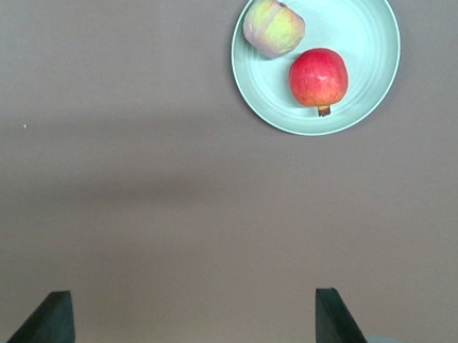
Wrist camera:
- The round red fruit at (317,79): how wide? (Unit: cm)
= 7.6
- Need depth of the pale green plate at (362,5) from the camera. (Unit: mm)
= 543
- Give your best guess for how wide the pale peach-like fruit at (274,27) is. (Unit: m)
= 0.075
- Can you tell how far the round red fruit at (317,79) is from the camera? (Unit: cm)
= 51.2
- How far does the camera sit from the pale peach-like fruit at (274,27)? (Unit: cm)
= 50.8
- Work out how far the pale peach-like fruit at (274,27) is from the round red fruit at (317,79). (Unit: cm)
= 8.3
